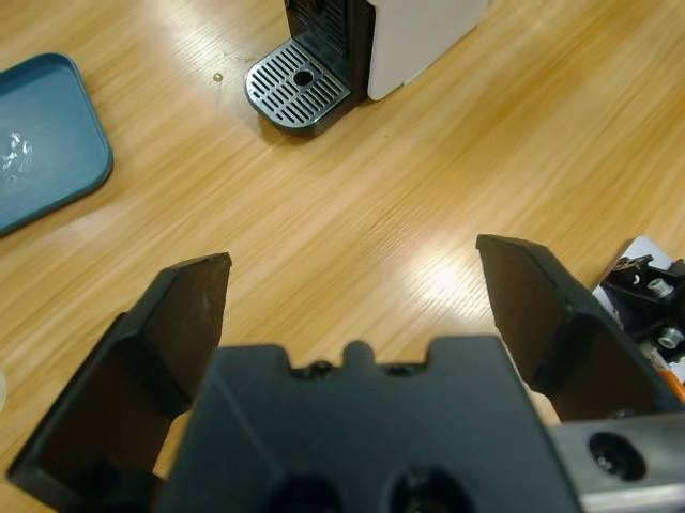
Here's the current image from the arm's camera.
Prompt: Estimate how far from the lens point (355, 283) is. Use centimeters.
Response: About 28.5 cm.

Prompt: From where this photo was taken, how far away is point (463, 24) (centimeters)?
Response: About 32.4 cm.

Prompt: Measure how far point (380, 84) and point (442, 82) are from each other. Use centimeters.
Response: About 8.1 cm.

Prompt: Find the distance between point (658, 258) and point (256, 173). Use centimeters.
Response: About 38.9 cm.

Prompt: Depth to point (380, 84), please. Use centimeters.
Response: About 29.9 cm.

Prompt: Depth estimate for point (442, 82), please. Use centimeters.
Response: About 33.4 cm.

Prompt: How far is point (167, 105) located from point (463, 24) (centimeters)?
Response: About 31.1 cm.

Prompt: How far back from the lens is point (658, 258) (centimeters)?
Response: About 29.4 cm.

